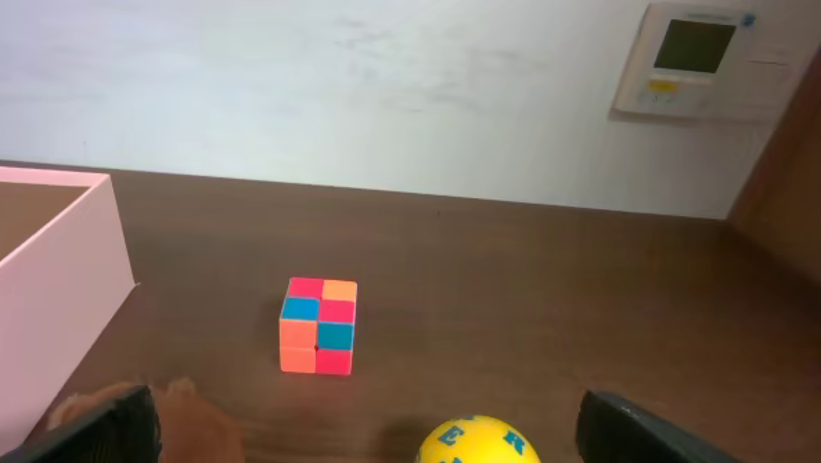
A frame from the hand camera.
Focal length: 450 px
Question: is the colour cube at pixel (317,315) on the gripper's right side
True or false?
Answer: false

Question: How do I reposition the tool tip sideways and up or down so it's aimed at the yellow letter ball at pixel (478,460)?
Answer: That's 4.8cm right and 10.5cm down.

Question: What advance is still needed to bring the fingertips level with the yellow letter ball at pixel (478,460)?
Answer: That'd be 7.5cm.

Question: Quick one: depth of the colour cube at pixel (317,315)?
Answer: It's about 30.8cm away.

